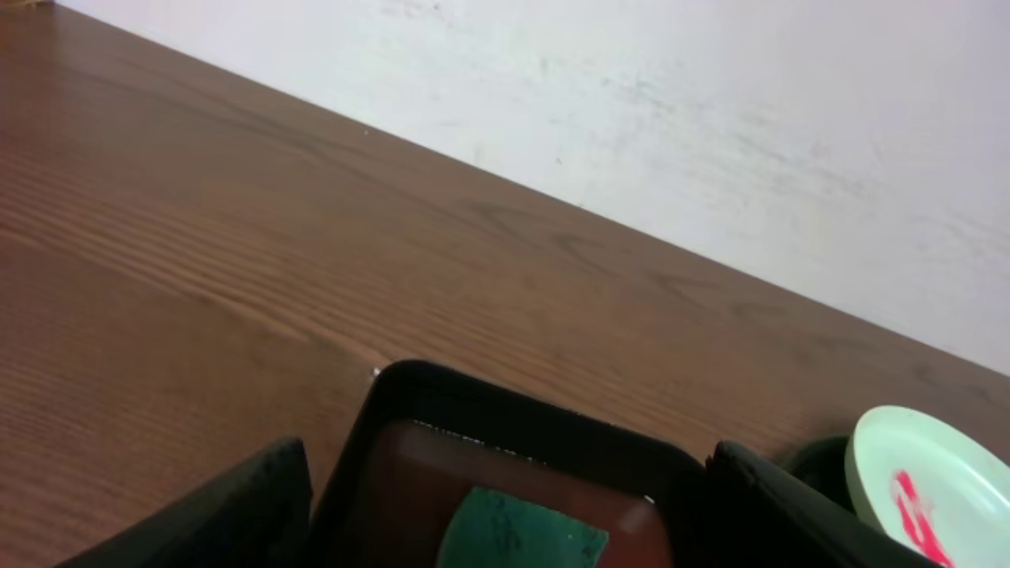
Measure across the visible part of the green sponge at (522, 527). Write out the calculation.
True size ≈ 6.8 cm
Edge pixels: (448, 527), (594, 527)
Apparent size = 594 − 448 = 146 px
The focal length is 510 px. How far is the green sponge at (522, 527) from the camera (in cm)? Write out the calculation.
Distance from the camera = focal length × true size / apparent size = 510 × 6.8 / 146 = 23.8 cm
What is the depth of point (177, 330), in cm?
27.8
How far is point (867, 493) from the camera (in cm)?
32.1
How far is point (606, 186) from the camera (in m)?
0.583
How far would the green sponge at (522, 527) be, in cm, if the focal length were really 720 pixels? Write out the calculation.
Distance from the camera = focal length × true size / apparent size = 720 × 6.8 / 146 = 33.5 cm
